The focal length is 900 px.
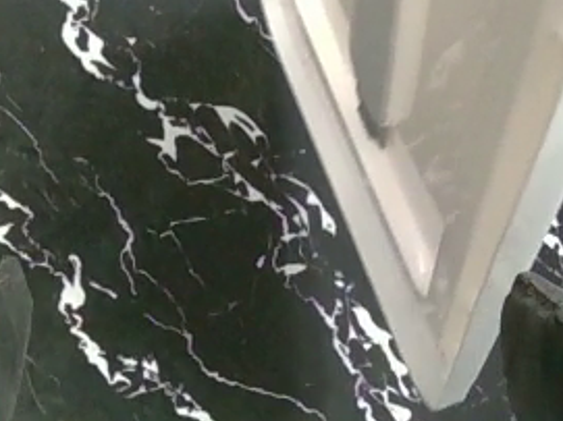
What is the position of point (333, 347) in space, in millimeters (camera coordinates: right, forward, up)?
(22, 386, -58)

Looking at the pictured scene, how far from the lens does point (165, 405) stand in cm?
33.1

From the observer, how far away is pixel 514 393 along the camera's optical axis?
0.473 ft

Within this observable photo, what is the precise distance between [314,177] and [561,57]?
10.99 inches

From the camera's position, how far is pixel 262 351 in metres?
0.365

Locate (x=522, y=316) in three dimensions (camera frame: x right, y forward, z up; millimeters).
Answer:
(37, 137, -16)

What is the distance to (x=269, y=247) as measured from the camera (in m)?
0.385

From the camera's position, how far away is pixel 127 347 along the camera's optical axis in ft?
1.087

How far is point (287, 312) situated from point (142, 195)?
0.257 ft

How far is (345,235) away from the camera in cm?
41.4

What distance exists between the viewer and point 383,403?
0.392 metres

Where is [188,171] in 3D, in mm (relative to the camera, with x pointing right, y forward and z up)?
(-39, 376, 17)

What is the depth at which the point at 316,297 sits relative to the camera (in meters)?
0.391

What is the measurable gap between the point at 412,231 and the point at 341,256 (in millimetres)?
116

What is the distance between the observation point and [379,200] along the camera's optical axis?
31.7 cm
